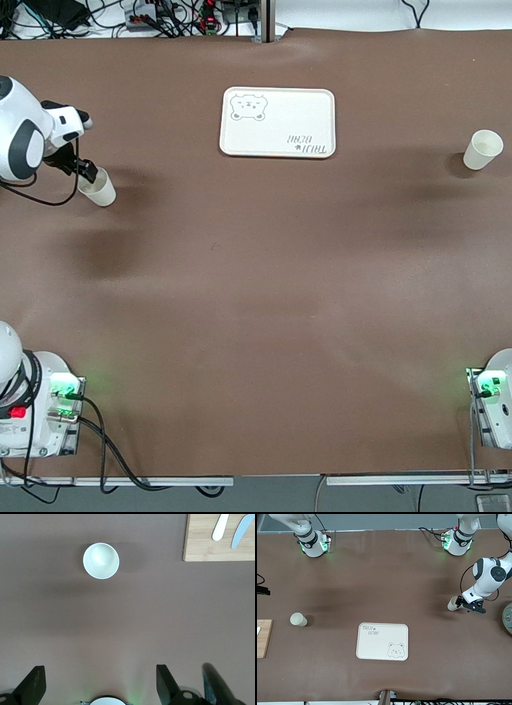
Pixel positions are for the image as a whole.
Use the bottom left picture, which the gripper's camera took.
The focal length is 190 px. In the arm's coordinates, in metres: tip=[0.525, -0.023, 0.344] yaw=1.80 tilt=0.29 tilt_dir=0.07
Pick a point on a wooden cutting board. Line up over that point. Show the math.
Wooden cutting board: at (199, 530)
Going straight down, the gripper lands at: (113, 569)
Offset right in the image ≈ 0.199 m
Offset up in the image ≈ 0.095 m
Image right, in the arm's axes = (cos(yaw), sin(yaw)) = (cos(1.80), sin(1.80)) = (-0.227, 0.974)
Image up, in the arm's axes = (-sin(yaw), cos(yaw)) = (-0.974, -0.227)
Move = offset right × image right + offset up × image up = 0.199 × (-0.227, 0.974) + 0.095 × (-0.974, -0.227) = (-0.138, 0.172) m
Goal = tip + move = (0.525, -0.023) + (-0.138, 0.172) = (0.387, 0.149) m
Distance to move = √((-0.138)² + 0.172²) = 0.221 m
Lined up before the move (within 0.02 m)? 0.221 ≥ 0.02, so no
